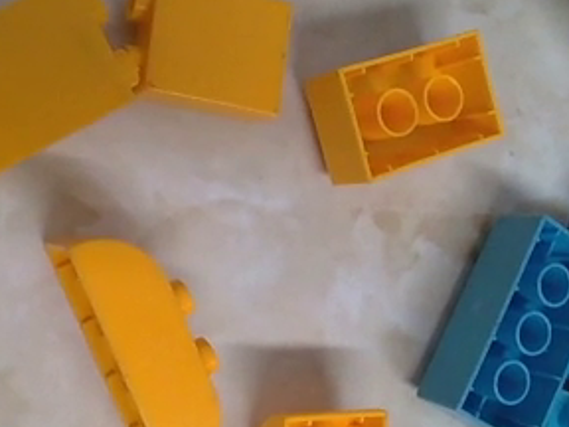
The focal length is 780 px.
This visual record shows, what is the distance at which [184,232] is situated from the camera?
21.5 centimetres

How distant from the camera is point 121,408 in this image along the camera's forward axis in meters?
0.202

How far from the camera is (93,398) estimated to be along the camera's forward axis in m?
0.203

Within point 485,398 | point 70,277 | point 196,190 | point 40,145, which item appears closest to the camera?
point 40,145

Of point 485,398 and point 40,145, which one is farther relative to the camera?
point 485,398

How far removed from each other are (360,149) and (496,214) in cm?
7.2

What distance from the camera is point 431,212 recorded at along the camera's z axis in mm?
253

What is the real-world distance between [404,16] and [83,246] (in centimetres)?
13.1

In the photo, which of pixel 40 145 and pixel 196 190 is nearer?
pixel 40 145

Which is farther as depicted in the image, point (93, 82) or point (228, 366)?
point (228, 366)

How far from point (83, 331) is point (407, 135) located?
0.106 m

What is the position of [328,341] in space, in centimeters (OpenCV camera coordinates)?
(1.3, 3.8, 23.6)

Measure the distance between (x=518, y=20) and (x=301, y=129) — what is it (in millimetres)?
89

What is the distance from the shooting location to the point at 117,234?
20.6 centimetres

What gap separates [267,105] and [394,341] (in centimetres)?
8.6

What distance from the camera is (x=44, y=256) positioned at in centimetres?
19.7

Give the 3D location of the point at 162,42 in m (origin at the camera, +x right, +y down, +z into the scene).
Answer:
(-0.031, -0.043, 0.196)

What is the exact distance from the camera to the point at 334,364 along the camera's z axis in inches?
9.33

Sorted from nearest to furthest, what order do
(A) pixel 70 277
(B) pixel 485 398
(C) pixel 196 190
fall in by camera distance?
(A) pixel 70 277
(C) pixel 196 190
(B) pixel 485 398

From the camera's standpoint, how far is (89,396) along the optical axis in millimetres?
202

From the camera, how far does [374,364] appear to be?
0.798 ft

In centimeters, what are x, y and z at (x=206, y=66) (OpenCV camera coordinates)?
(-2.0, -3.8, 20.2)

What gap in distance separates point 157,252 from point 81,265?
0.138 ft
